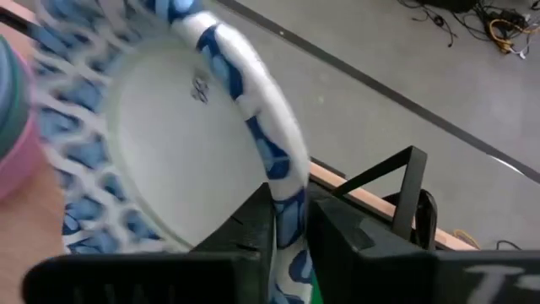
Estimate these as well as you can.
### Say whether the arm needs to shift left or right to align with the blue-patterned white bowl at column 170, row 127.
left

### Say whether the arm needs to shift left or right to align with the green bowl at column 12, row 127.
left

### How much reach is still needed along the approach axis to get level with the blue-patterned white bowl at column 170, row 127? Measure in cm. Just the number.
4.0

